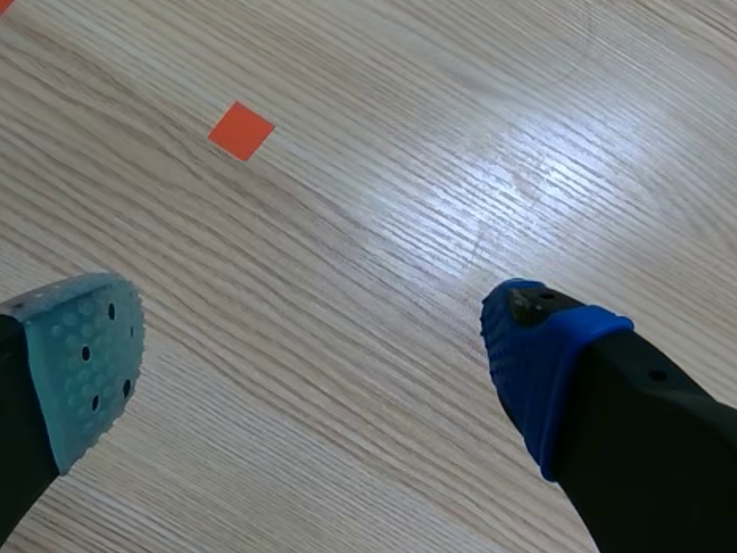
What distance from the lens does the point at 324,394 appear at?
0.244 meters

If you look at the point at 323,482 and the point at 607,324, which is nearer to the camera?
the point at 607,324

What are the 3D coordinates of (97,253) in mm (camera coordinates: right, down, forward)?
(-105, -9, 240)

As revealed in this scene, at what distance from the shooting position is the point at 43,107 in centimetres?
24.7

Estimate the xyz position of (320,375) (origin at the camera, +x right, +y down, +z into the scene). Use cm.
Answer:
(-1.9, 3.9, 24.5)

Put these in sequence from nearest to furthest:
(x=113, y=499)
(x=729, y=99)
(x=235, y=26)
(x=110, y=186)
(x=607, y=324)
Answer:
1. (x=607, y=324)
2. (x=113, y=499)
3. (x=110, y=186)
4. (x=235, y=26)
5. (x=729, y=99)

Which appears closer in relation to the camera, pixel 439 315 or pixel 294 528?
pixel 294 528

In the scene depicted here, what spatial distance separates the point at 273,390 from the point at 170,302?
0.052 meters

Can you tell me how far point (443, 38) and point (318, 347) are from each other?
0.152 m

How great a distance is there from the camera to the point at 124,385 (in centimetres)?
12.3

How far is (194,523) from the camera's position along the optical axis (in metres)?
0.226

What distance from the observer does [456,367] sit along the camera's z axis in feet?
0.840

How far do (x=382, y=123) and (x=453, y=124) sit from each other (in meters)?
0.032

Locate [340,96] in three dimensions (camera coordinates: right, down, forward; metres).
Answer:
(-0.012, -0.078, 0.271)

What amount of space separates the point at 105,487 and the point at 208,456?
0.038 meters

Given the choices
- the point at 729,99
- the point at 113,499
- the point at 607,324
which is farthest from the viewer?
the point at 729,99

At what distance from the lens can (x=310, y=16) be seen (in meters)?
0.276

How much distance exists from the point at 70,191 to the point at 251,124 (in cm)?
7.6

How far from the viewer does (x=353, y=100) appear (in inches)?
10.68

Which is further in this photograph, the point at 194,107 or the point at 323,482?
the point at 194,107

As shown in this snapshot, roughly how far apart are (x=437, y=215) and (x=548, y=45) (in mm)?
104

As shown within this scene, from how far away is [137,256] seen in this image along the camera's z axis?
0.795 feet

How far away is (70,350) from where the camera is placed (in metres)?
0.104
